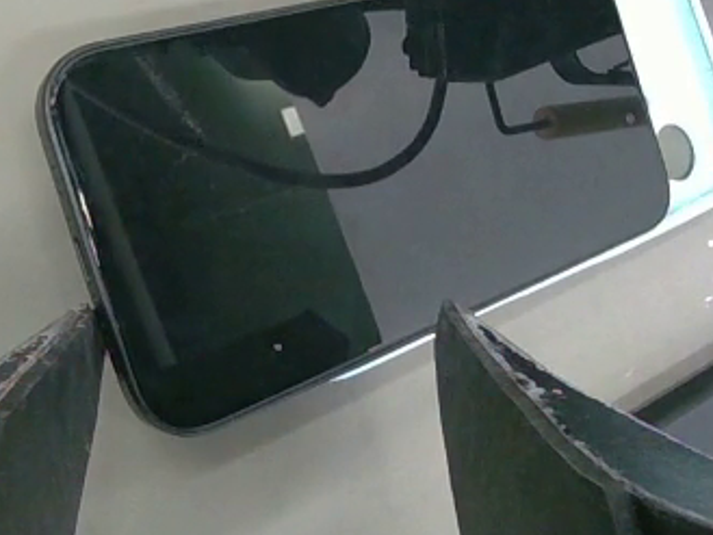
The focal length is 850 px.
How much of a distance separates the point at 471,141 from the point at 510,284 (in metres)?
0.04

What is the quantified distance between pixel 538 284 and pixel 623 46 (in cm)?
6.9

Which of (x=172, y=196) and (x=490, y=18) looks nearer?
(x=172, y=196)

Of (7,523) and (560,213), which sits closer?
(7,523)

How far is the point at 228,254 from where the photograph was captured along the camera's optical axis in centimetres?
16.7

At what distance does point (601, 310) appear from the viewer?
0.745 ft

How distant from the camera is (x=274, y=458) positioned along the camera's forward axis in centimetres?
18.3

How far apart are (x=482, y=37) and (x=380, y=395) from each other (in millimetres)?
87

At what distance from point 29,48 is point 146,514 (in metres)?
0.10

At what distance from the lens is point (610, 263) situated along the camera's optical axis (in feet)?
0.75

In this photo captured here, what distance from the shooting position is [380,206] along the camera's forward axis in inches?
7.32

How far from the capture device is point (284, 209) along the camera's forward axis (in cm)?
17.3

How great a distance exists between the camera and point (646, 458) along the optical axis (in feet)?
0.29

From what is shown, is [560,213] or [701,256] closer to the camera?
[560,213]

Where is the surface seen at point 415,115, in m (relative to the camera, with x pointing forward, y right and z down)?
(0.190, 0.013, -0.034)

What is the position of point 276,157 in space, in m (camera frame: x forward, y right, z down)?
(0.170, -0.016, -0.022)

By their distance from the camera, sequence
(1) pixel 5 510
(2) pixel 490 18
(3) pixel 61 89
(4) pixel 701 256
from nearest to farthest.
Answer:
(1) pixel 5 510
(3) pixel 61 89
(2) pixel 490 18
(4) pixel 701 256

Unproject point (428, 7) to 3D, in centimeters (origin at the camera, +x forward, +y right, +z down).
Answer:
(19.4, 1.6, -6.0)

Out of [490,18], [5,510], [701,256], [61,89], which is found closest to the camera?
[5,510]

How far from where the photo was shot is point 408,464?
198 mm

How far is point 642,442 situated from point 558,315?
12.9 centimetres

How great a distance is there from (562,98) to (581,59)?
0.01 m

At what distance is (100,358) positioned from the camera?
0.15 m
